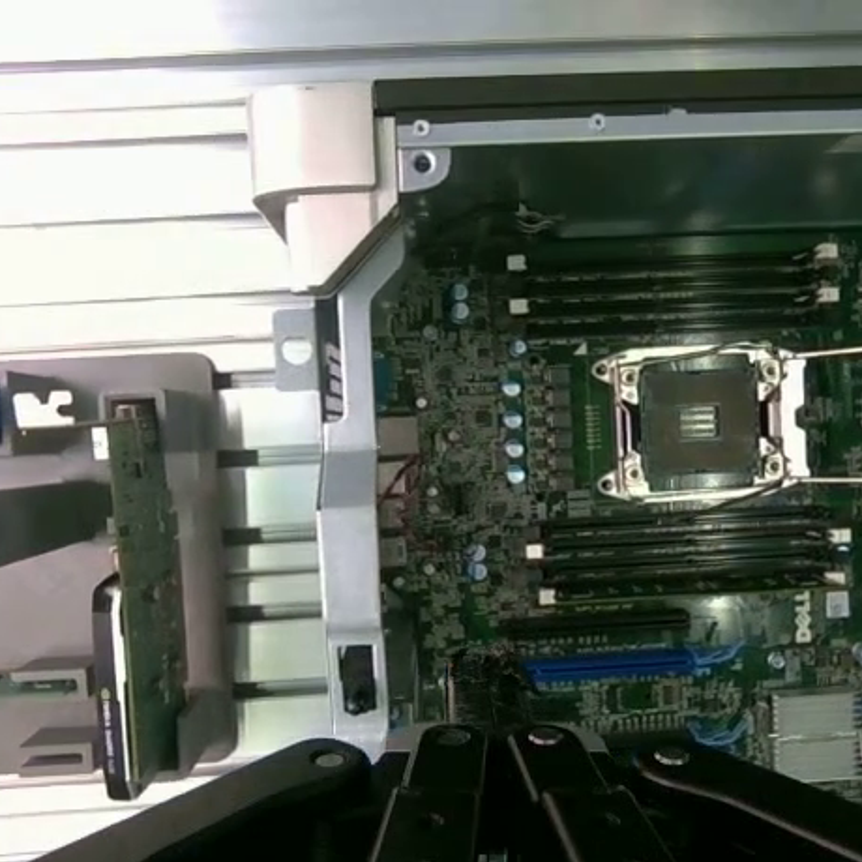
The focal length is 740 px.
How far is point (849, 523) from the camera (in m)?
0.36
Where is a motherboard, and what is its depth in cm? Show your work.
Location: (677, 473)
Endpoints: (672, 240), (678, 727)
Apparent span = √((678 − 672)² + (727 − 240)²) = 487 px
Physical span ≈ 23.9 cm
Distance from the camera = focal length × physical span / apparent span = 740 × 23.9 / 487 = 36.3 cm
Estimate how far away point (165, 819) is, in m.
0.09
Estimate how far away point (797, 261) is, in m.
0.35
